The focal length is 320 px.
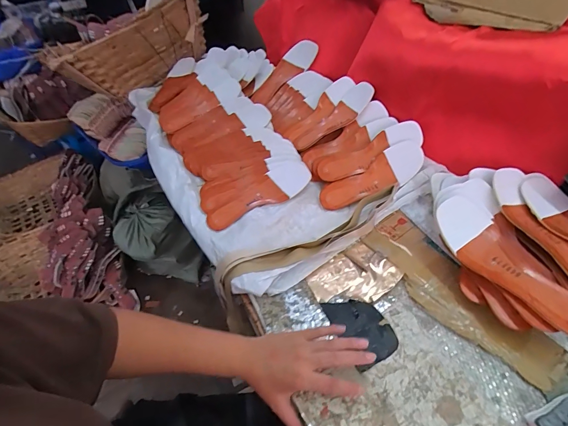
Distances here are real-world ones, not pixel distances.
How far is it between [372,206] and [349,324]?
248 mm

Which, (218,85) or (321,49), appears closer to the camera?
(321,49)

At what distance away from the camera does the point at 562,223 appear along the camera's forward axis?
503mm

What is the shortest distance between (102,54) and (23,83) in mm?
1653

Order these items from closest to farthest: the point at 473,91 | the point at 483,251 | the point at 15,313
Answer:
1. the point at 15,313
2. the point at 483,251
3. the point at 473,91

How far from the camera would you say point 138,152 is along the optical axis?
116.4 centimetres

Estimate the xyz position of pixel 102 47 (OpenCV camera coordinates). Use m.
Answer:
(-0.488, -0.443, 0.855)

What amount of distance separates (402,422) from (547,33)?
629mm

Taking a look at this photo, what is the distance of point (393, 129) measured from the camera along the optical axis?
0.681 meters

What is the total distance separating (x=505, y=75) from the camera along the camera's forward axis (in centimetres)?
52.8

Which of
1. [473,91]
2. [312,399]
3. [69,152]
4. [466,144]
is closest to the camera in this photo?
[312,399]

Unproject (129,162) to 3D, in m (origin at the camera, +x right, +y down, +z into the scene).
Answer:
(-0.577, -0.189, 1.189)

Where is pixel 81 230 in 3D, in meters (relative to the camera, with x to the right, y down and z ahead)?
(-0.881, 0.076, 1.388)

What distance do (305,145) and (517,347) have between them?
1.776ft

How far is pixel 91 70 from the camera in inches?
37.01

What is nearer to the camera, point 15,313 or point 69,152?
point 15,313

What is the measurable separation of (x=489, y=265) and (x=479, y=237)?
0.166 feet

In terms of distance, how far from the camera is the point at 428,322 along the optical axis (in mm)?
486

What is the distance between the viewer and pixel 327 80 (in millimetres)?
798

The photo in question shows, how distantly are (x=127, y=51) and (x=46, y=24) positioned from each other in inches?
70.59

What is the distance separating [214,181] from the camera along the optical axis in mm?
727

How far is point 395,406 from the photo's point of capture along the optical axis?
1.358 feet

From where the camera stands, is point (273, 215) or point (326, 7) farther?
point (326, 7)
